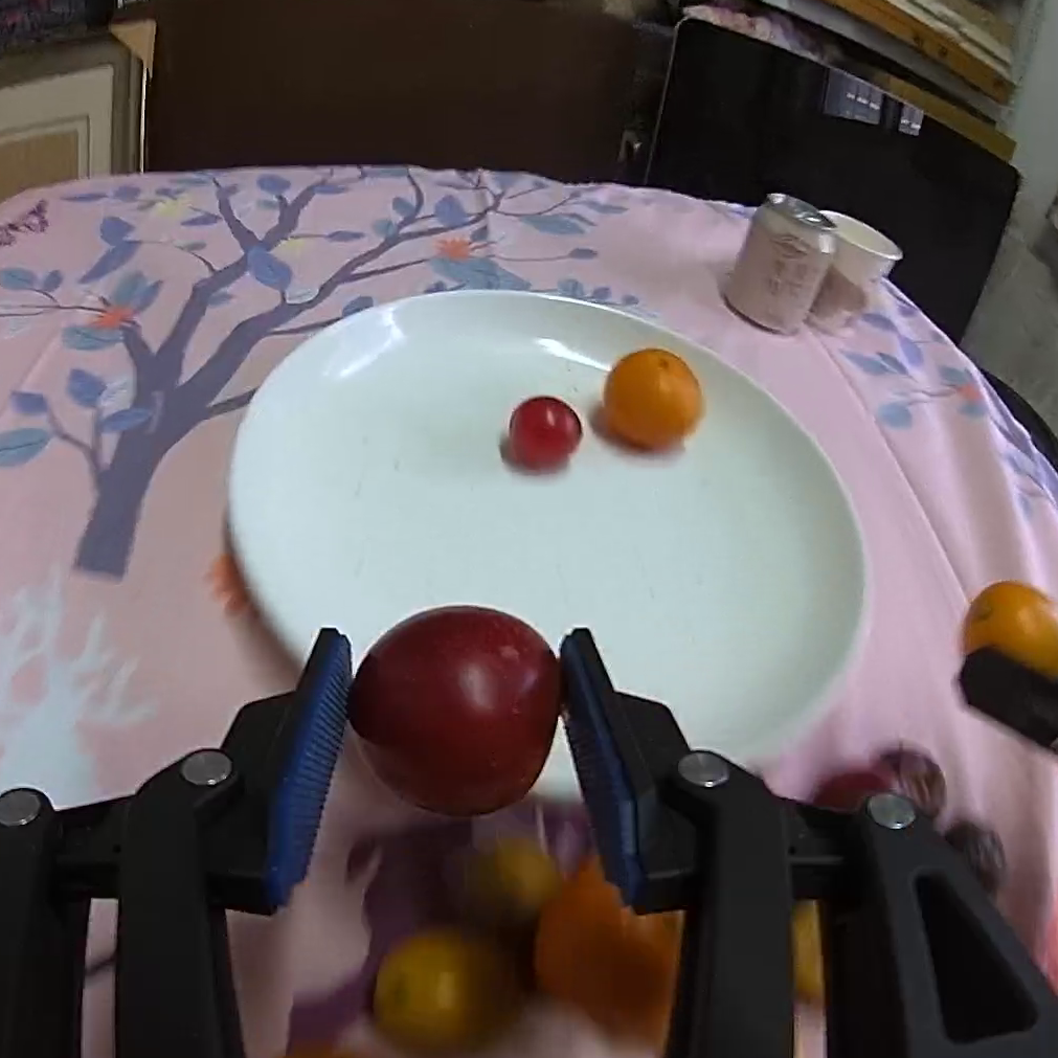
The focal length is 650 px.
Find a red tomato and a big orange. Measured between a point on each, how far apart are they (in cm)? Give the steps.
Red tomato: pixel (545, 430), depth: about 26.3 cm
Big orange: pixel (650, 398), depth: about 27.1 cm
Gap across the image: about 5.1 cm
Depth gap = 27.1 - 26.3 = 0.8 cm
Total distance = sqrt(gap across the image^2 + depth gap^2) = sqrt(5.1^2 + 0.8^2) = 5.2 cm
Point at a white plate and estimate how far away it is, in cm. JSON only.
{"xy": [708, 567], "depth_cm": 25.0}
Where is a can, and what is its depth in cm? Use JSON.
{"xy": [789, 246], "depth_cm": 37.3}
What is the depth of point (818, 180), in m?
0.97
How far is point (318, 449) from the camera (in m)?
0.26
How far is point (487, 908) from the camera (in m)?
0.14
